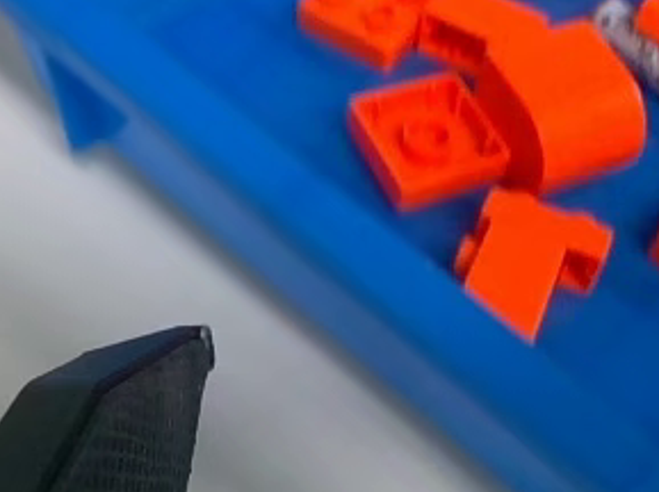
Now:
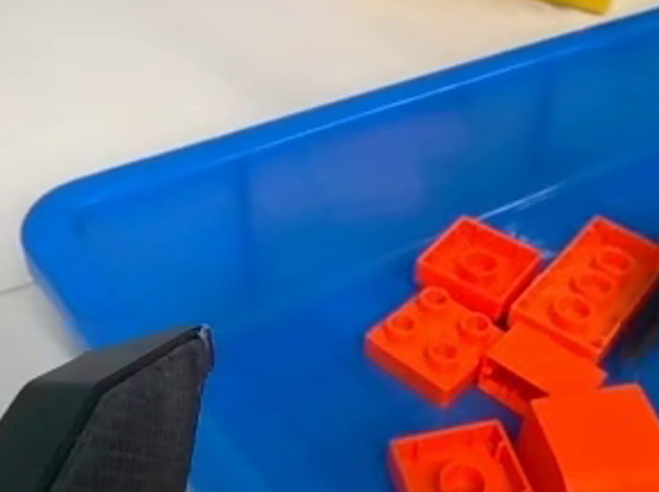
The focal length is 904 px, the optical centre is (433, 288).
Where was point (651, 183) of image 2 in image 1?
out of view
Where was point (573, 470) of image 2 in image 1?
[539, 102]
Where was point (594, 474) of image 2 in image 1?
[560, 104]
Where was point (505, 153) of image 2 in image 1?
out of view
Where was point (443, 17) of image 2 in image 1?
out of view
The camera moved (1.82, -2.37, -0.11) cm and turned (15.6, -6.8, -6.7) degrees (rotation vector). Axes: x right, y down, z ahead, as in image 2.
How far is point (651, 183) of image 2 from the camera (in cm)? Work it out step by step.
In image 1: out of view, so can't triangulate
Depth: about 34.6 cm
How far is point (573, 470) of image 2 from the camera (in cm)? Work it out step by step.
In image 1: (539, 102)
Lens distortion: small
With the camera's turn undone = (539, 102) rotated by (-15.6, 6.8, 6.7) degrees = (654, 369)
Disparity in y = 369 - 470 = -101 px
Pixels from centre = 369 - 288 = 81 px
Depth = (focal length * move down - pixels from centre * move ahead) / disparity = (904 * (-2.37) - 81 * (-0.11)) / (-101) = (-2142.48 - (-8.91)) / (-101) = -2133.57 / (-101) = 21.1 cm
